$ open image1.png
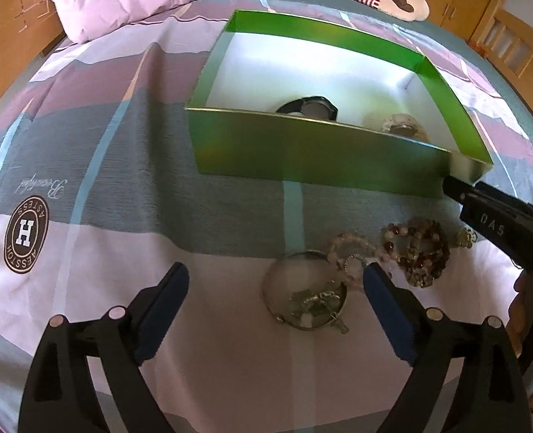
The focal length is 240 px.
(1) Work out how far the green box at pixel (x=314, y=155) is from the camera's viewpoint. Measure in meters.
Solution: 0.164 m
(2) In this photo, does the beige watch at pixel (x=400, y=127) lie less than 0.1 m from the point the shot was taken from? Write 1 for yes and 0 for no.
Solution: 0
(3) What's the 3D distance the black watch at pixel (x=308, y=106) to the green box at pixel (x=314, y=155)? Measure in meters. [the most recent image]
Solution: 0.080 m
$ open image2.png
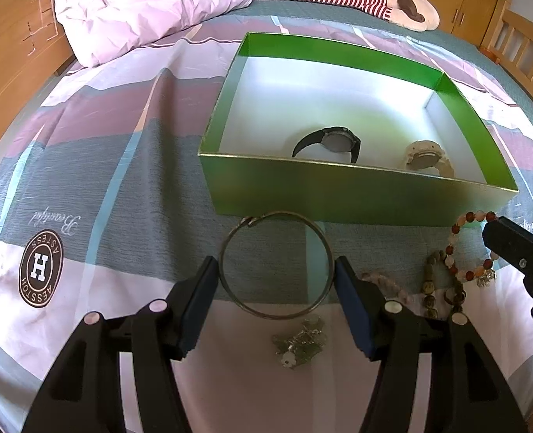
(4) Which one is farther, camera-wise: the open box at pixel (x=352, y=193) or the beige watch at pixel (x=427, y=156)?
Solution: The beige watch
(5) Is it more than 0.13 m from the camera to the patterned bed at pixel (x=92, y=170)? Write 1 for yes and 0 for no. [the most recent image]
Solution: 1
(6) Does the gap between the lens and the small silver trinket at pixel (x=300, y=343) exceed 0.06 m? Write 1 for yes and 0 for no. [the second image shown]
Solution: 1
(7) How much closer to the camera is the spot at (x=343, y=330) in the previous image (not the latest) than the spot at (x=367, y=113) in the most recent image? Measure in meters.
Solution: 0.108 m
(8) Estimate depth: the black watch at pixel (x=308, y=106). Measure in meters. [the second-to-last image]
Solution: 0.212 m
